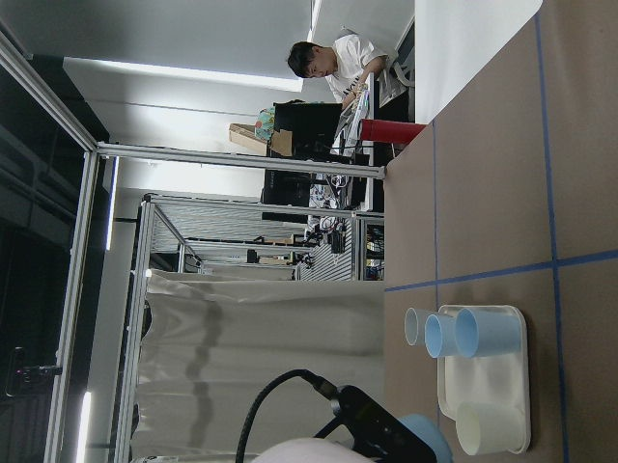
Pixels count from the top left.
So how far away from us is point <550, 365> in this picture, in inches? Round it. 24in
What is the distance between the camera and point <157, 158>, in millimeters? 1401mm
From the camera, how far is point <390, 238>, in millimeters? 1376mm
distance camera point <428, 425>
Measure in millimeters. 458mm
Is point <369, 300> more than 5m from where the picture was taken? no
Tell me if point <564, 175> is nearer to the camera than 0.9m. yes
